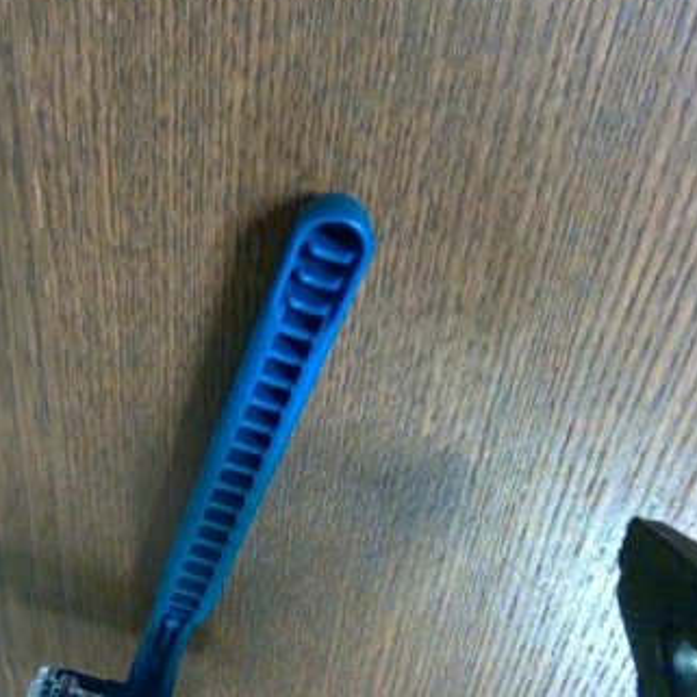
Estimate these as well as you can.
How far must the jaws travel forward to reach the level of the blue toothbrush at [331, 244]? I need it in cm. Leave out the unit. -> 1.8
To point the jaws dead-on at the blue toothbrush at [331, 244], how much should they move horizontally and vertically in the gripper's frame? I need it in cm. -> right by 1.1 / up by 3.9
